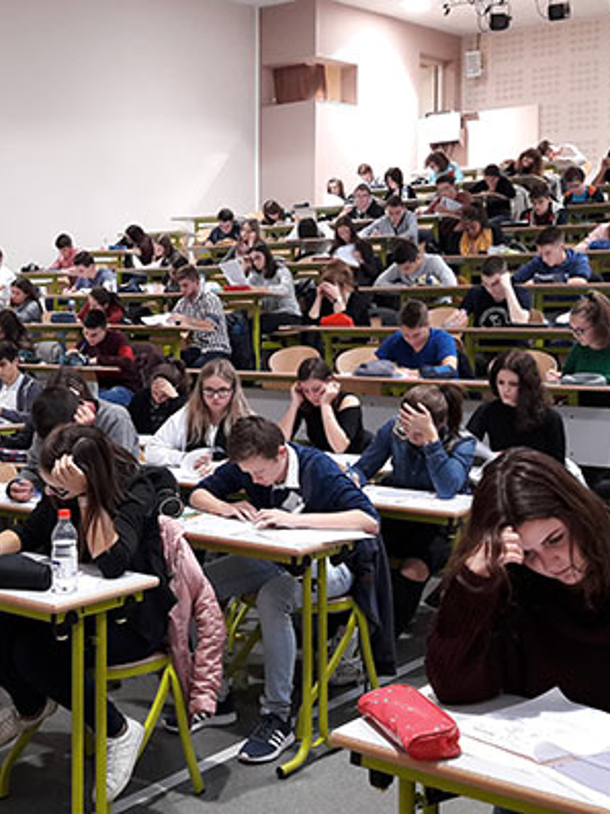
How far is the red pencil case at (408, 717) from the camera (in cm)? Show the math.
Endpoints: (371, 690), (455, 758)
Real span ≈ 19.0 cm
Span in the image = √((455 − 371)² + (758 − 690)²) = 108 px
Focal length ≈ 1050 px
Distance = focal length × real span ÷ span in the image = 1050 × 19.0 ÷ 108 = 184.7 cm
